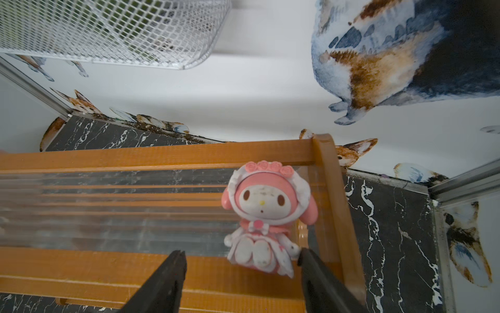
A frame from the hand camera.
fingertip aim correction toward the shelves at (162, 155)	left: 8 cm and up: 2 cm
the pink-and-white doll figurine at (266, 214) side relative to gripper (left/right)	right
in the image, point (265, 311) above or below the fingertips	below
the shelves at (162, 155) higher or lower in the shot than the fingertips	higher
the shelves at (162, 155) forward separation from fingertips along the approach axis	8 cm
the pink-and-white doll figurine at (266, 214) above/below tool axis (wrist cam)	up: 2 cm
